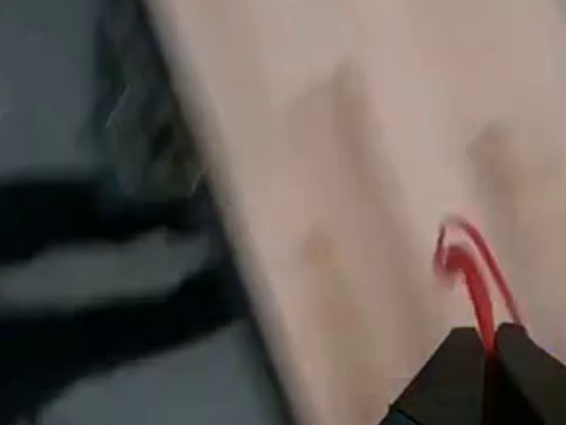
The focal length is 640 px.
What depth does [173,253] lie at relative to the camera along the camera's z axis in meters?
1.356

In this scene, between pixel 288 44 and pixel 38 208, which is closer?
pixel 288 44

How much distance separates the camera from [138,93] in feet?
1.203

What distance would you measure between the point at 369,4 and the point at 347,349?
172 mm

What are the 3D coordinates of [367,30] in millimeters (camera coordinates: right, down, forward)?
(41, -87, 309)

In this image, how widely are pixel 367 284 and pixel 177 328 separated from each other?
0.946 meters

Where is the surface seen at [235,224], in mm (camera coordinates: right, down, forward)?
(-23, 7, 362)

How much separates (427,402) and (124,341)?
3.584ft

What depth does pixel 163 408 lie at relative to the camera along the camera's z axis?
1473 millimetres

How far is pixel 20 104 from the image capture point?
5.762 feet

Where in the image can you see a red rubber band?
(467,275)

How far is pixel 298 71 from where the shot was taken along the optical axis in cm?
33.2

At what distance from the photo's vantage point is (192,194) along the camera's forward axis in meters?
0.362

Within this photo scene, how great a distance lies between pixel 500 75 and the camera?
0.897ft

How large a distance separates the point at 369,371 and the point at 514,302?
8.7 centimetres

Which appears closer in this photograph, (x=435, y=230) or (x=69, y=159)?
(x=435, y=230)

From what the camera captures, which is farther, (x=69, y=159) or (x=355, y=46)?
(x=69, y=159)

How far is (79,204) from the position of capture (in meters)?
1.142
